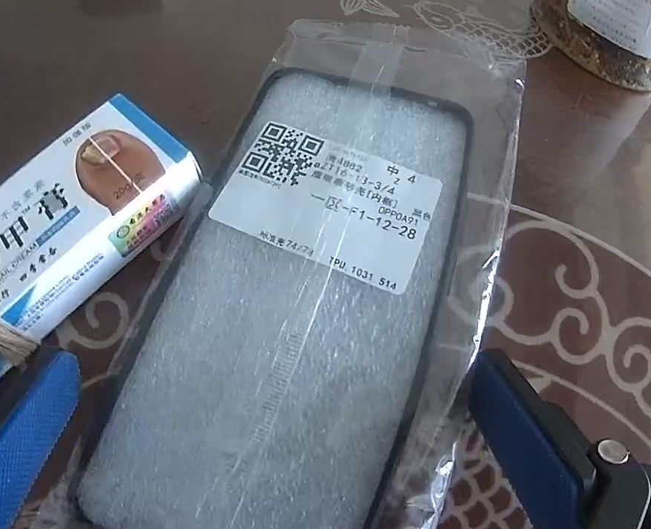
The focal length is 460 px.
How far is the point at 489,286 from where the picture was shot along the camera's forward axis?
120 mm

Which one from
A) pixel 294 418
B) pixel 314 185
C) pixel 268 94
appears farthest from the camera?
pixel 268 94

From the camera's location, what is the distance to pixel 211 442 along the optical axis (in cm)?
10.0

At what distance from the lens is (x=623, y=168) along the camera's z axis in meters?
0.15

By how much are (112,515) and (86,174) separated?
0.304 feet

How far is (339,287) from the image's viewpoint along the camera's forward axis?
11.6 centimetres

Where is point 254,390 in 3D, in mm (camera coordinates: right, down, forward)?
(-16, 30, 105)

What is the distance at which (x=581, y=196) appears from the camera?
0.14 m

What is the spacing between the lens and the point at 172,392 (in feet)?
0.34

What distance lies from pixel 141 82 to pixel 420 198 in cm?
11.7

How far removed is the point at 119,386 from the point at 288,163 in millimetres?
79

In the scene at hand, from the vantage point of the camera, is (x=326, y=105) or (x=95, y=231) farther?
(x=326, y=105)

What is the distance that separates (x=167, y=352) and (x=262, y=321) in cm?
2.5

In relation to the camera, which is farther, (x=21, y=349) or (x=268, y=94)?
(x=268, y=94)

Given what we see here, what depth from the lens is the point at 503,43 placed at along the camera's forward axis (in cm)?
17.3

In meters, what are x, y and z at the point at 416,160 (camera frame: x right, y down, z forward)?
(0.028, -0.031, 0.133)

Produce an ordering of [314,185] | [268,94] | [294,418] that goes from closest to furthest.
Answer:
[294,418]
[314,185]
[268,94]

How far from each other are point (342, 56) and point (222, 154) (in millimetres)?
61

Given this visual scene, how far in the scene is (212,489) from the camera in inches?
3.76

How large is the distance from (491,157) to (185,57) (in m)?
0.12

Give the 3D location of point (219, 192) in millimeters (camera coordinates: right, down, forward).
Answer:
(-31, -21, 128)

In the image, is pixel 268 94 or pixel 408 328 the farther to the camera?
pixel 268 94

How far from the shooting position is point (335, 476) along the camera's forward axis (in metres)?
0.10
